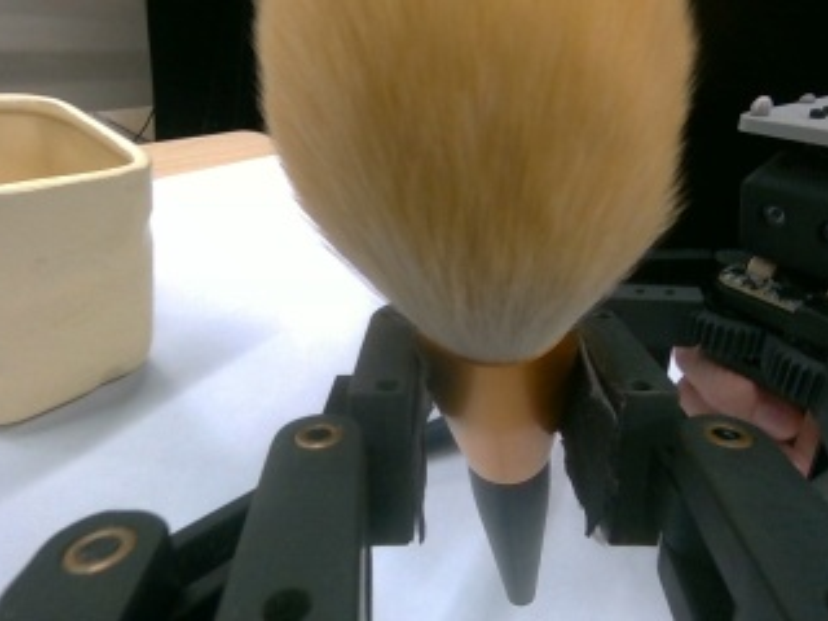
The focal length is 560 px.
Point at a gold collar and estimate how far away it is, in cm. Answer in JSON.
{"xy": [498, 399], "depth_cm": 8.7}
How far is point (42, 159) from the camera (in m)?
0.25
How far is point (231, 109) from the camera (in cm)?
136.9
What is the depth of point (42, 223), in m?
0.19
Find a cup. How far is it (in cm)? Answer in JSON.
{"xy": [11, 244], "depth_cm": 18.8}
